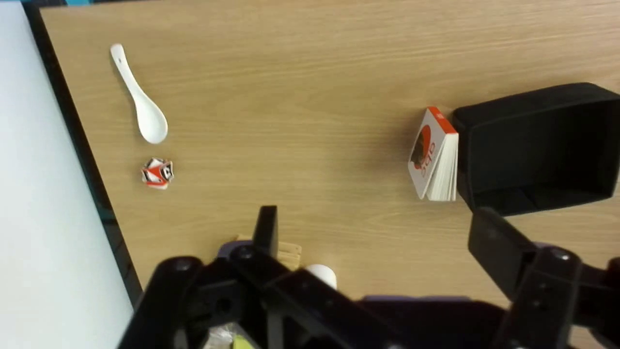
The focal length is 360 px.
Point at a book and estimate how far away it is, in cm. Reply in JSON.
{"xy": [433, 157], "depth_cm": 41.5}
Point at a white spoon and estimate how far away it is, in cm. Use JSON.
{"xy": [140, 99], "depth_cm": 51.3}
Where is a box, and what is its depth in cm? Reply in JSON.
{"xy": [537, 104], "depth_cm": 41.9}
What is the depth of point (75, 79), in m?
0.520
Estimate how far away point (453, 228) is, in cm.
56.8
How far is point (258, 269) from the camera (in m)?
0.107
